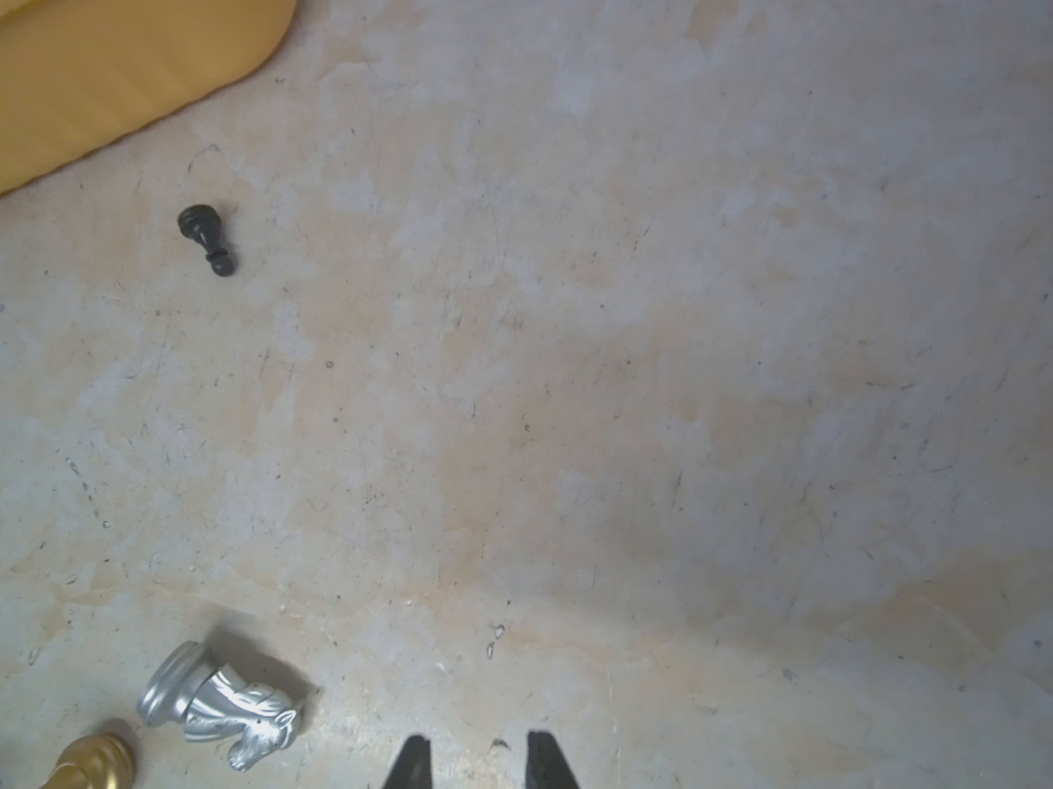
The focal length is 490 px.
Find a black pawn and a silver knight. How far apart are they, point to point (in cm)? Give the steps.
Black pawn: pixel (204, 238), depth ≈ 19.3 cm
Silver knight: pixel (220, 704), depth ≈ 17.2 cm
Difference across the image ≈ 16.2 cm
Depth difference = 19.3 − 17.2 = 2.1 cm
Distance = √(difference across the image² + depth difference²) = √(16.2² + 2.1²) = 16.3 cm
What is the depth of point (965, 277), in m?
0.157
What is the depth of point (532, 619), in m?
0.173
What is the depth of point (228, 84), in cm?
19.8
